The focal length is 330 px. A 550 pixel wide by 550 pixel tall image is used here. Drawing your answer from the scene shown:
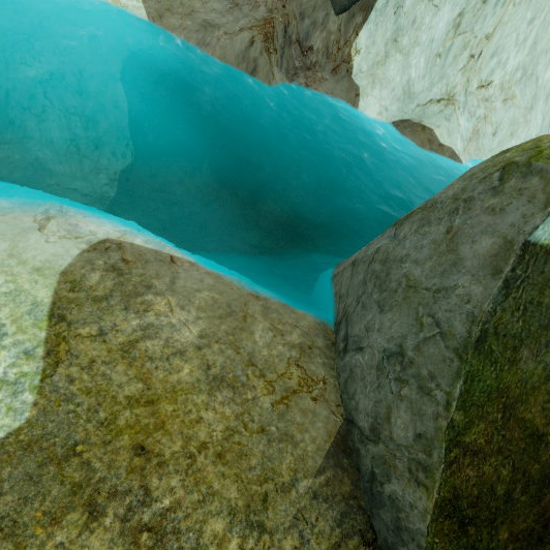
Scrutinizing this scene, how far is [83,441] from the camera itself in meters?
4.38

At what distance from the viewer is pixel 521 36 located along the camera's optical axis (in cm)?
1791

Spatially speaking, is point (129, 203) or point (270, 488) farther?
point (129, 203)

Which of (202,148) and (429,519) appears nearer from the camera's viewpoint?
(429,519)

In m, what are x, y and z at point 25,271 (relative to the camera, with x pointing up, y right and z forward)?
(0.07, -4.09, 5.45)

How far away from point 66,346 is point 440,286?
566 centimetres

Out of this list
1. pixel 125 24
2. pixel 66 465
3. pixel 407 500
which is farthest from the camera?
pixel 125 24

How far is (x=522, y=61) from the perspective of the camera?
18795 millimetres

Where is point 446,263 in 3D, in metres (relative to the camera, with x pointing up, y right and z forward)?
(0.19, 2.58, 4.97)

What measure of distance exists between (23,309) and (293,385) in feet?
14.7

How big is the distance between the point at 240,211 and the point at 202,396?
12.2 metres

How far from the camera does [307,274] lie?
11985mm

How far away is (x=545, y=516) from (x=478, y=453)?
116cm

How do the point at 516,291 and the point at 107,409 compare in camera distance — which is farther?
the point at 107,409

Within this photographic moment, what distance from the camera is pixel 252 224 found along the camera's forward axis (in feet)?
53.5

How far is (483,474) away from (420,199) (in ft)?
53.5

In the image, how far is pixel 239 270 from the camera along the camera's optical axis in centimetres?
1165

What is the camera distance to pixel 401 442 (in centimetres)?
493

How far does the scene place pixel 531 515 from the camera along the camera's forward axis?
4.41 metres

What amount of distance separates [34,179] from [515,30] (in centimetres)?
2465

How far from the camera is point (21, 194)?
22.4 ft

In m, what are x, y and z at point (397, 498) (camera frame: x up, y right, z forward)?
(-3.16, 1.74, 4.79)

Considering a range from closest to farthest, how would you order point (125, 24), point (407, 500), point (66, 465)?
point (66, 465) < point (407, 500) < point (125, 24)
